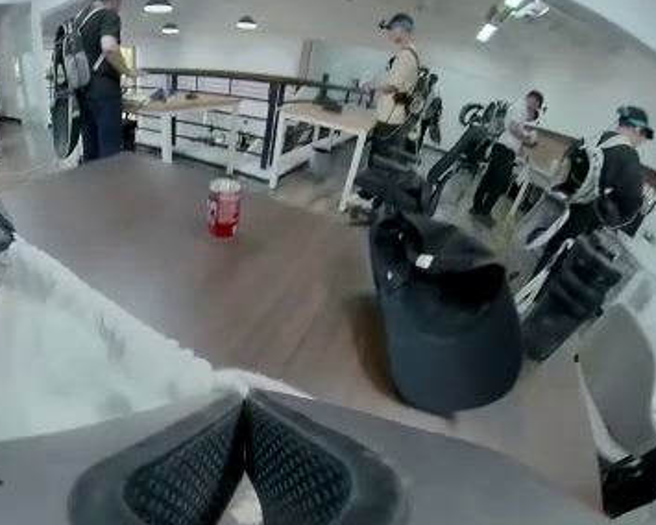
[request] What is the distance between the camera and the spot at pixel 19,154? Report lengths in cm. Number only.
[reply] 207.3
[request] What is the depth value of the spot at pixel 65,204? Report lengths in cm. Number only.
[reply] 39.3
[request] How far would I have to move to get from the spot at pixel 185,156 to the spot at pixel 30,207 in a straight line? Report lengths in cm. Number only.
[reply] 279.8
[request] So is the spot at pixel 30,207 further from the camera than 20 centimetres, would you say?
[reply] yes
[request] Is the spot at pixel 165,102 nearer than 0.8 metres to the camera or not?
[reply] no
